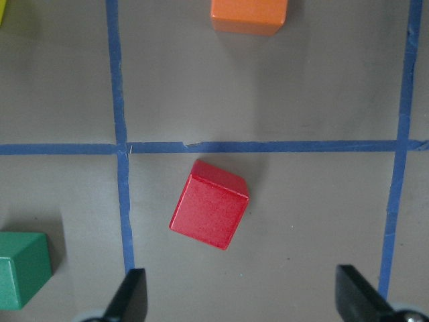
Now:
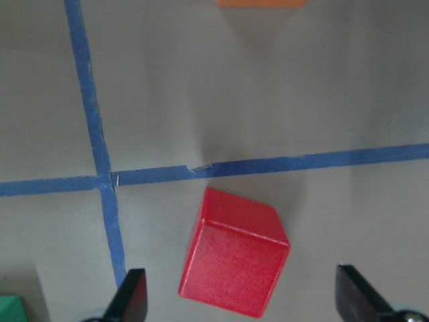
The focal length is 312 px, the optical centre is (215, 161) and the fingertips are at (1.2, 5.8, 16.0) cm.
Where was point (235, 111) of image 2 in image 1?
[221, 105]
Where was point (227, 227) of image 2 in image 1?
[207, 181]
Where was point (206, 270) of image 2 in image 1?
[190, 211]
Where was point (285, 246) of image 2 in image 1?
[246, 198]
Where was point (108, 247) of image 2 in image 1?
[118, 199]
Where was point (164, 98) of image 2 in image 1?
[171, 91]
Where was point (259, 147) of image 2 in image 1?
[236, 133]
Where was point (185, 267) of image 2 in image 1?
[175, 208]
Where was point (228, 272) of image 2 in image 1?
[205, 213]
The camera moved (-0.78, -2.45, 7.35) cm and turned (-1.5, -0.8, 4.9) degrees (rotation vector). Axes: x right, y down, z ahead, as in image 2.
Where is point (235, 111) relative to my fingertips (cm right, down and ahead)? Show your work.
Match in image 1: (221, 105)
Lens distortion: small
Corrected for the turn = (221, 105) rotated by (1.5, 0.8, -4.9) degrees = (220, 96)
Shift in x = 220 - 235 = -15 px
Pixels from centre = 220 - 215 = 5 px
Depth = (focal length * move right - pixels from centre * move ahead) / shift = (312 * (-0.78) - 5 * 7.35) / (-15) = (-243.36 - 36.75) / (-15) = -280.11 / (-15) = 18.7 cm
Right of the camera = (x - centre x) * depth / focal length = (235 - 215) * 18.7 / 312 = 1.2 cm
Down from the camera = (y - centre y) * depth / focal length = (111 - 161) * 18.7 / 312 = -3.0 cm
Offset = (right, down, depth) - fingertips = (1.2, -3.0, 18.7) - (1.2, 5.8, 16.0) = (0.0, -8.8, 2.7) cm
Between the fingers? no
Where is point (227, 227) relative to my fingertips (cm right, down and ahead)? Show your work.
Match in image 1: (207, 181)
Lens distortion: small
Corrected for the turn = (207, 181) rotated by (1.5, 0.8, -4.9) degrees = (213, 173)
Shift in y = 173 - 227 = -54 px
Pixels from centre = 173 - 161 = 12 px
Depth = (focal length * move down - pixels from centre * move ahead) / shift = (312 * (-2.45) - 12 * 7.35) / (-54) = (-764.4 - 88.2) / (-54) = -852.6 / (-54) = 15.8 cm
Right of the camera = (x - centre x) * depth / focal length = (227 - 215) * 15.8 / 312 = 0.6 cm
Down from the camera = (y - centre y) * depth / focal length = (227 - 161) * 15.8 / 312 = 3.3 cm
Offset = (right, down, depth) - fingertips = (0.6, 3.3, 15.8) - (1.2, 5.8, 16.0) = (-0.6, -2.5, -0.2) cm
Between the fingers? no
